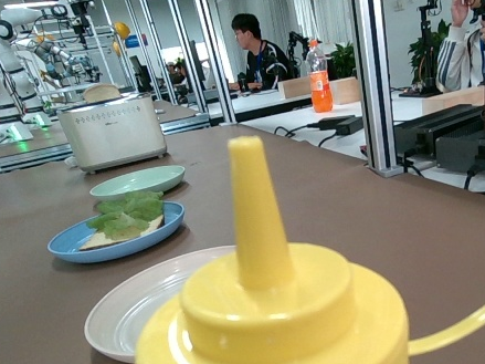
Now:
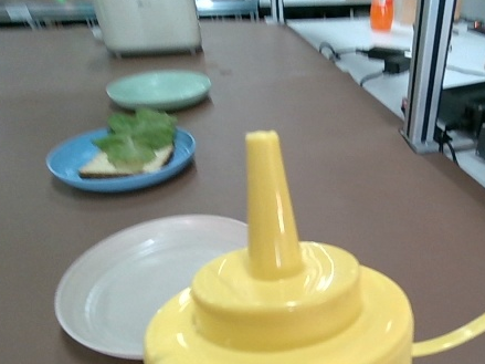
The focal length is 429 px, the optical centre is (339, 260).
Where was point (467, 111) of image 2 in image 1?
[420, 136]
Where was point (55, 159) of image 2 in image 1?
[55, 244]
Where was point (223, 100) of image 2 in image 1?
[198, 180]
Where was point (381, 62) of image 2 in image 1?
[332, 129]
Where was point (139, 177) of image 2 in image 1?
[138, 239]
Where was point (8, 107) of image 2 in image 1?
out of view
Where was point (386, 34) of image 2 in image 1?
[329, 112]
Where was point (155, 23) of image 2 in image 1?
[123, 137]
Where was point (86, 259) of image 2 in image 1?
[105, 301]
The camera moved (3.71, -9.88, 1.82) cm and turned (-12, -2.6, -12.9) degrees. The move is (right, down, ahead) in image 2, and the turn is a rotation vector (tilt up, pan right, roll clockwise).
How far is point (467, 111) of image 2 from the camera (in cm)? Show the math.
In image 1: (420, 136)
Lens distortion: small
Corrected for the turn = (420, 136) rotated by (12, 2.6, 12.9) degrees = (487, 56)
Shift in y = 56 - 111 = -55 px
Pixels from centre = 56 - 260 = -204 px
Depth = (focal length · move down - pixels from centre · move ahead) / shift = (429 · (-9.88) - (-204) · 1.82) / (-55) = (-4238.52 - (-371.28)) / (-55) = -3867.24 / (-55) = 70.3 cm
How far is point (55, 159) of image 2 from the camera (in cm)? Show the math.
In image 1: (55, 244)
Lens distortion: small
Corrected for the turn = (55, 244) rotated by (12, 2.6, 12.9) degrees = (91, 91)
Shift in y = 91 - 159 = -68 px
Pixels from centre = 91 - 260 = -169 px
Depth = (focal length · move down - pixels from centre · move ahead) / shift = (429 · (-9.88) - (-169) · 1.82) / (-68) = (-4238.52 - (-307.58)) / (-68) = -3930.94 / (-68) = 57.8 cm
